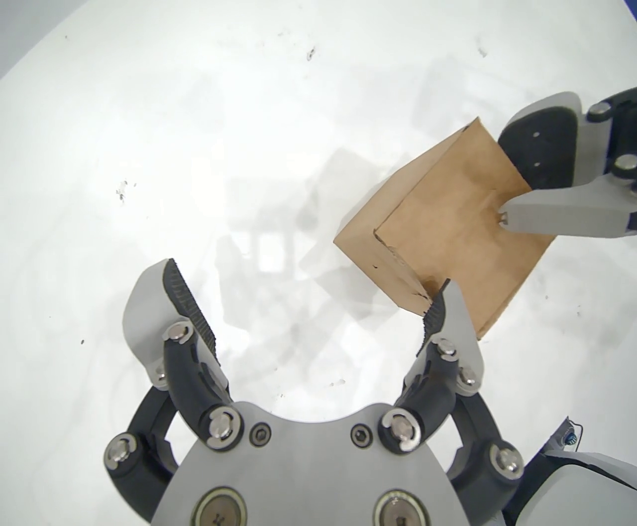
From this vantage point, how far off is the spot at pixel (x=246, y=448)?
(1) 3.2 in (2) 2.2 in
(2)
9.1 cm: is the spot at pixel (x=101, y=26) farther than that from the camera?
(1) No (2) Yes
(2)
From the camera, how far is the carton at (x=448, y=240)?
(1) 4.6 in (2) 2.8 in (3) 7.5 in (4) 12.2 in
(1)
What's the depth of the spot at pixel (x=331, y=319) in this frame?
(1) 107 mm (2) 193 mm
(2)
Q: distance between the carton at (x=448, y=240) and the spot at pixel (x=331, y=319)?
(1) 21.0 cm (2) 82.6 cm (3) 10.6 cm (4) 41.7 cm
(3)
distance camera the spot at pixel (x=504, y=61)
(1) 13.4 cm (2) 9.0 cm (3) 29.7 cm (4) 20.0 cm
(4)
